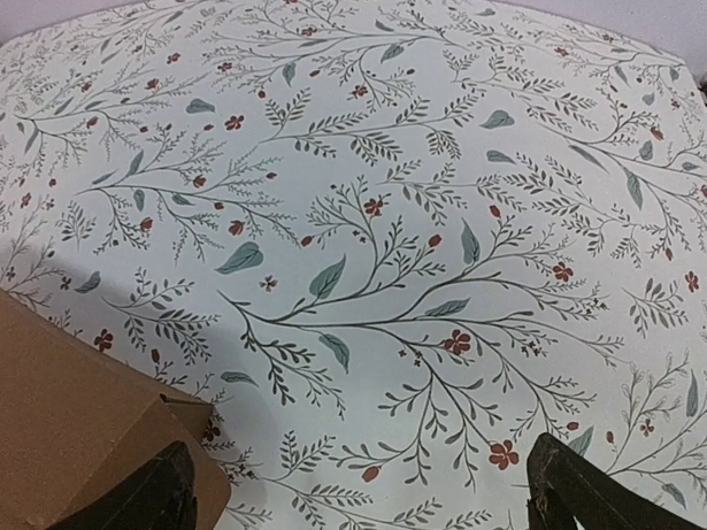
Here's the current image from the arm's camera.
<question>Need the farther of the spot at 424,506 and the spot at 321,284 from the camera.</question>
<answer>The spot at 321,284.</answer>
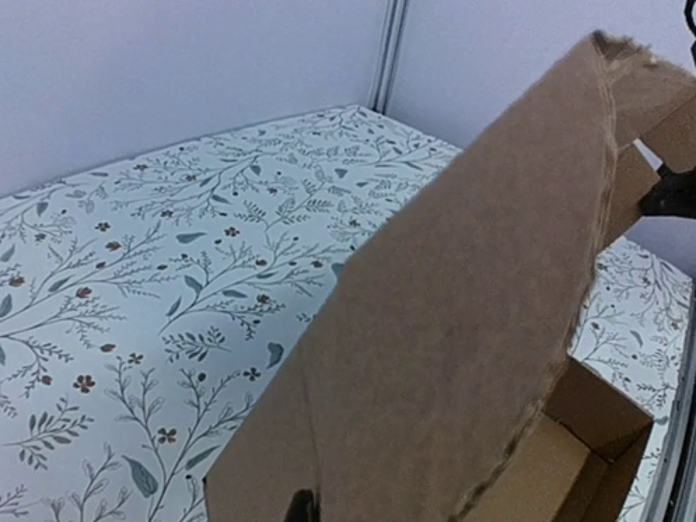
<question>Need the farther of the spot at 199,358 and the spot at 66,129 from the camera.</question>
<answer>The spot at 66,129.</answer>
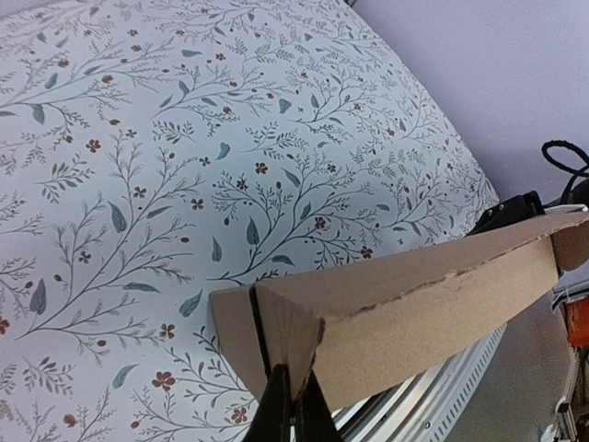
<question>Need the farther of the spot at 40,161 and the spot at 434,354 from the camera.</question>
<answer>The spot at 40,161.</answer>
